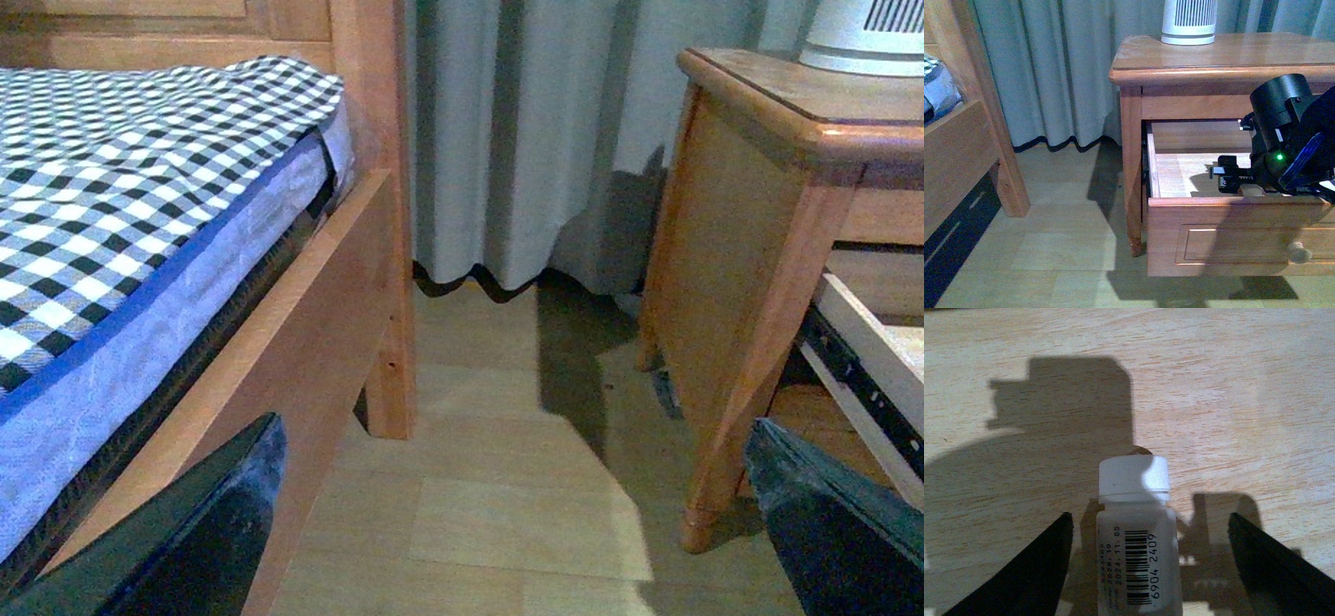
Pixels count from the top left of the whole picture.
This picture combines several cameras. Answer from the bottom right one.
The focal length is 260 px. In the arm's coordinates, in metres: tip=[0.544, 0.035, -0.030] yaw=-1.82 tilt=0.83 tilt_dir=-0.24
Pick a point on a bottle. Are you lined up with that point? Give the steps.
Bottle: pixel (1136, 559)
Going straight down, the gripper lands at: (1149, 522)
Offset right in the image ≈ -0.005 m
Offset up in the image ≈ -0.013 m
Image right, in the arm's axes = (cos(yaw), sin(yaw)) = (cos(-1.82), sin(-1.82)) = (-0.247, -0.969)
Image up, in the arm's axes = (-sin(yaw), cos(yaw)) = (0.969, -0.247)
Move = offset right · image right + offset up · image up = -0.005 · (-0.247, -0.969) + (-0.013) · (0.969, -0.247) = (-0.011, 0.008) m
Target = tip + move = (0.544, 0.035) + (-0.011, 0.008) = (0.533, 0.043) m
Length of the move = √((-0.011)² + 0.008²) = 0.014 m
Lined up (within 0.02 m)? 0.014 < 0.02, so yes
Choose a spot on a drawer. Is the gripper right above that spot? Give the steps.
Drawer: pixel (1213, 392)
Going straight down, the gripper lands at: (1149, 522)
Offset right in the image ≈ 0.032 m
Offset up in the image ≈ 0.064 m
Image right, in the arm's axes = (cos(yaw), sin(yaw)) = (cos(-1.82), sin(-1.82)) = (-0.247, -0.969)
Image up, in the arm's axes = (-sin(yaw), cos(yaw)) = (0.969, -0.247)
Move = offset right · image right + offset up · image up = 0.032 · (-0.247, -0.969) + 0.064 · (0.969, -0.247) = (0.054, -0.047) m
Target = tip + move = (0.544, 0.035) + (0.054, -0.047) = (0.598, -0.012) m
Length of the move = √(0.054² + (-0.047)²) = 0.072 m
Lined up (within 0.02 m)? 0.072 ≥ 0.02, so no
